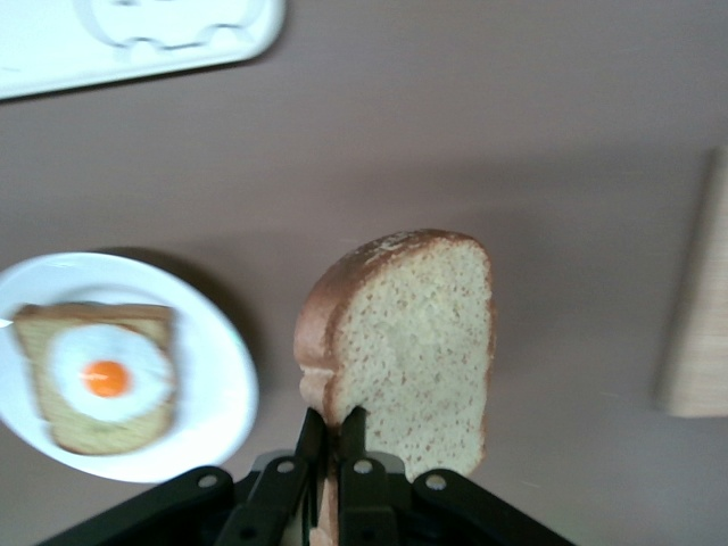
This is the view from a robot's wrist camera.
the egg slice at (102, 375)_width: 0.095 m
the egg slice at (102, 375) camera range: 0.348 m
